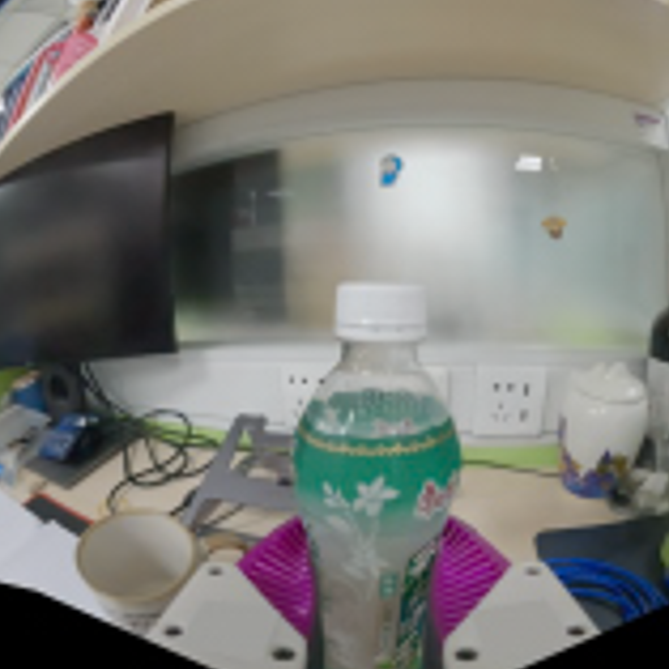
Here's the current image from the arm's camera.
Input: Range to the point at (x=283, y=159)? Answer in cm. Tell me briefly.
Output: Approximately 44 centimetres.
Input: how far between the point at (x=300, y=406) and the point at (x=283, y=159)
Answer in cm. Tell me briefly.
Output: It's about 31 centimetres.
Input: What margin of depth does the point at (x=547, y=253) have over the point at (x=406, y=598)? Answer in cm. Tell me briefly.
Output: 27 centimetres, approximately.
Input: Estimate how far from the lens the point at (x=129, y=492) is. Answer in cm. Tell me briefly.
Output: Its depth is about 38 centimetres.
